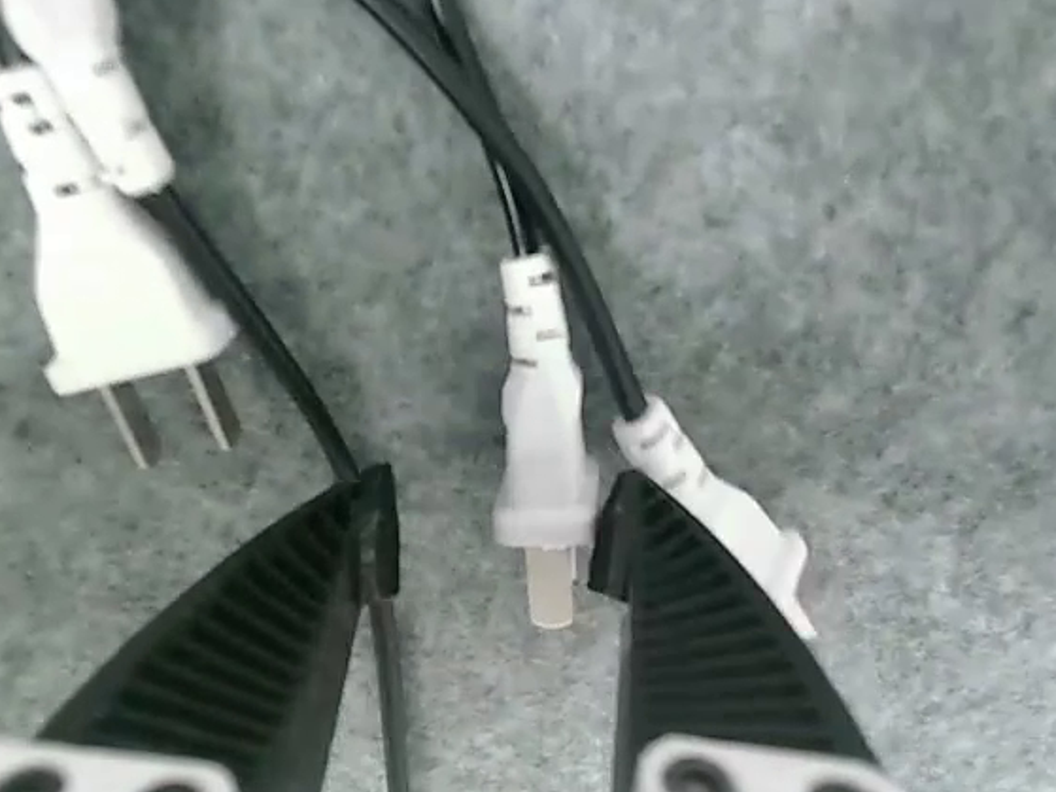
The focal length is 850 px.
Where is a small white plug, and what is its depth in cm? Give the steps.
Position in the image: (546, 509)
Opposite edges: (542, 626), (553, 263)
Span in the image = √((553 - 542)² + (626 - 263)²) = 363 px
Physical span ≈ 5.7 cm
Depth = focal length · physical span / span in the image = 850 · 5.7 / 363 = 13.3 cm
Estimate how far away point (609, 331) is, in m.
0.130
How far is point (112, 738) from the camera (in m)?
0.077
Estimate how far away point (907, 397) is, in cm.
14.4
